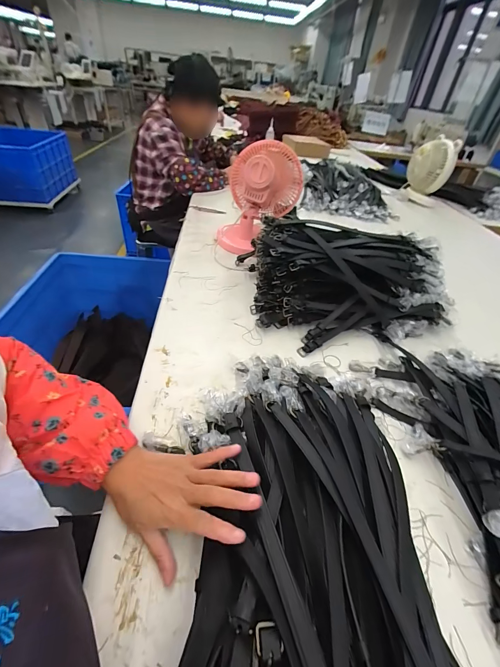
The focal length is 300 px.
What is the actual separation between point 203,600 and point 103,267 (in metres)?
1.27

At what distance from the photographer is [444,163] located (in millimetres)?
1231

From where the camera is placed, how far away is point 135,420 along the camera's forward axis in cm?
43.1

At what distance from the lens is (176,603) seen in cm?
29.1

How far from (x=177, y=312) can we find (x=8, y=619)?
19.56 inches

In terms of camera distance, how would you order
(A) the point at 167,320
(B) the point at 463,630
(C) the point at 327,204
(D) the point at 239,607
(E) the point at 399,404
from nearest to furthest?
1. (D) the point at 239,607
2. (B) the point at 463,630
3. (E) the point at 399,404
4. (A) the point at 167,320
5. (C) the point at 327,204

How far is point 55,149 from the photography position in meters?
2.11

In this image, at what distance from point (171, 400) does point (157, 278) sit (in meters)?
0.95

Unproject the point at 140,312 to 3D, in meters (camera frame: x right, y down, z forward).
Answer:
(-0.526, -0.100, 1.436)

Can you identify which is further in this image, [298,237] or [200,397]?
[298,237]

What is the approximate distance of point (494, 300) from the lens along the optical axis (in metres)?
0.94

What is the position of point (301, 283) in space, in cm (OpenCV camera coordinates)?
(11.0, -10.5, 63.4)

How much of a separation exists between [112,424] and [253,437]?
6.82 inches

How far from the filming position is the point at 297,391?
43.8cm

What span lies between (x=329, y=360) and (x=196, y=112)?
1120 millimetres

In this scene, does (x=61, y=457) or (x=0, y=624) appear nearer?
(x=0, y=624)

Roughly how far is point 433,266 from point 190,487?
2.118ft

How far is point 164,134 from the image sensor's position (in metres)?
1.07

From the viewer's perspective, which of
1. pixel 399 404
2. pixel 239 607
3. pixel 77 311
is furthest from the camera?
pixel 77 311

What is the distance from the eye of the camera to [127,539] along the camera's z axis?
1.062 feet

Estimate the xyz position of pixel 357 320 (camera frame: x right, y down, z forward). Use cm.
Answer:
(22.5, -2.6, 62.6)

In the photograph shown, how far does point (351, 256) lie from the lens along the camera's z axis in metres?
0.62

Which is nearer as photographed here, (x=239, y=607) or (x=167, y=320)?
(x=239, y=607)
